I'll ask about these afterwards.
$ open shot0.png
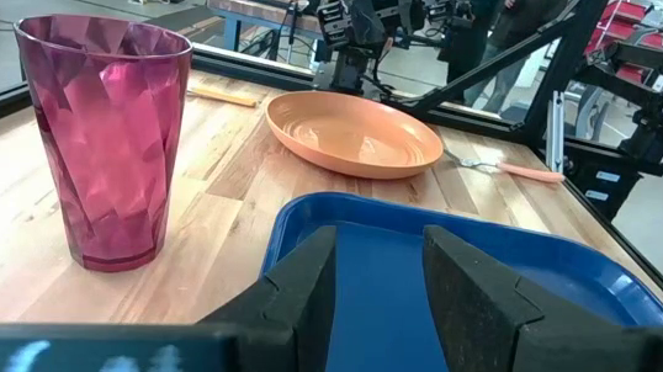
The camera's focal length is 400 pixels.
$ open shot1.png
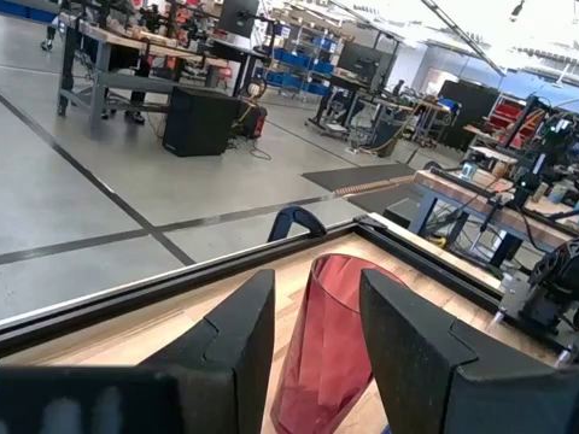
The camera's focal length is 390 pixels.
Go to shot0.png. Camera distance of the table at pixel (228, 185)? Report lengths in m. I'd estimate 0.421 m.
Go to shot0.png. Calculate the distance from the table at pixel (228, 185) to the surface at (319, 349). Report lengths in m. Estimated: 0.357 m.
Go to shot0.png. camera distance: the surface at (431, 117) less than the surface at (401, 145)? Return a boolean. False
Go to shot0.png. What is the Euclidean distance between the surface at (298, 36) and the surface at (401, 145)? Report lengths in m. Looks like 1.263 m.
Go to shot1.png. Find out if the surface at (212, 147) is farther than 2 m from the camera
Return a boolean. True
